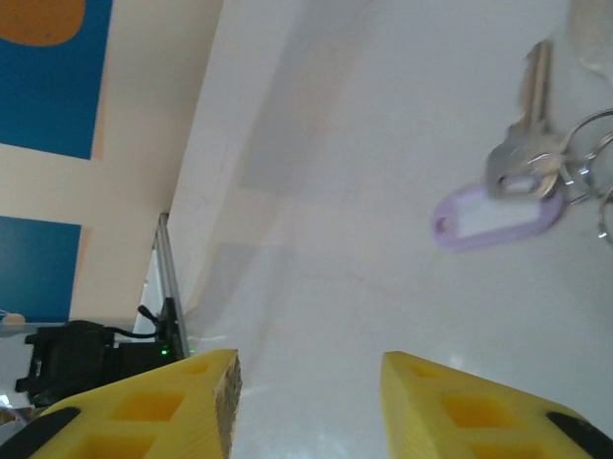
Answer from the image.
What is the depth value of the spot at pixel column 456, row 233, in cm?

14.5

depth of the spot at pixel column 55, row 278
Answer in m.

0.696

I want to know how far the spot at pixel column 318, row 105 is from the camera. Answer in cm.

25.0

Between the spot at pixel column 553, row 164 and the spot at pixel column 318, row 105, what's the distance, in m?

0.161

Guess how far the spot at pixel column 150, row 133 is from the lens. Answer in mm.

623

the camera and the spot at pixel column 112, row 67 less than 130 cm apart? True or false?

True.

